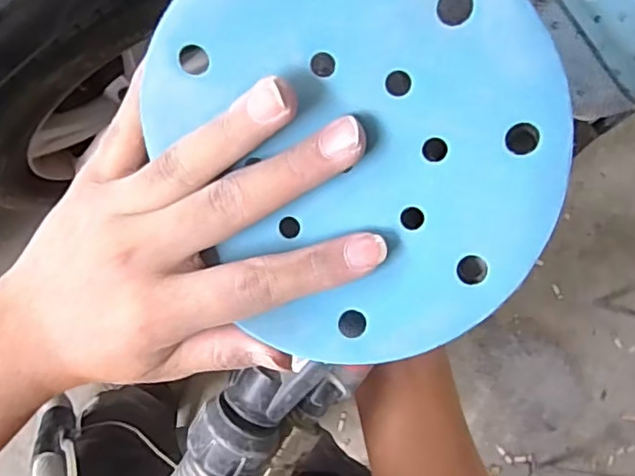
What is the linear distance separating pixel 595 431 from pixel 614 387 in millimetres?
111

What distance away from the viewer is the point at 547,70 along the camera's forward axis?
0.191 m

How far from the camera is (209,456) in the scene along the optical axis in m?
0.273

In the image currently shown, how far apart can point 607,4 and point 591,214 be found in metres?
0.868

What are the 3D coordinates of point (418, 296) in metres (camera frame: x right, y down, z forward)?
(0.036, 0.022, 0.218)

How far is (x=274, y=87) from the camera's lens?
19.0cm

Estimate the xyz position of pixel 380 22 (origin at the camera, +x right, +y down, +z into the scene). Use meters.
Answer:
(0.019, -0.067, 0.194)

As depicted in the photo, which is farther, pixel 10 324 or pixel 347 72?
pixel 10 324

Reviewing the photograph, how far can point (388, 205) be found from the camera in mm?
219

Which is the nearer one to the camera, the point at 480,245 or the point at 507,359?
the point at 480,245

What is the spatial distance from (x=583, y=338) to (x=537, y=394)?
0.173 meters

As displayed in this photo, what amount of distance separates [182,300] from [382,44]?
0.111 metres

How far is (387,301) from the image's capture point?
8.70 inches

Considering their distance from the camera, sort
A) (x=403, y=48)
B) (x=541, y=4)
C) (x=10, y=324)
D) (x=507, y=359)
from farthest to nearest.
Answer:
(x=507, y=359) > (x=541, y=4) > (x=10, y=324) > (x=403, y=48)

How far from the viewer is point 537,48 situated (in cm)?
18.9

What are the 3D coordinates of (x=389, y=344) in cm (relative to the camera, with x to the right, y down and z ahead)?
(2.6, 3.9, 21.8)

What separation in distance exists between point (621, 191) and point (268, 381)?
4.560 ft

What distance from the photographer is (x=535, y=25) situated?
186mm

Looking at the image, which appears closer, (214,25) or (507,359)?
(214,25)

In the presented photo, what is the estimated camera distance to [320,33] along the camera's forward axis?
0.199 meters

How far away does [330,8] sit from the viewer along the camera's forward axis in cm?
19.4

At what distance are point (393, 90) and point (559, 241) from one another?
132.1 centimetres

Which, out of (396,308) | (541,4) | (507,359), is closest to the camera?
(396,308)
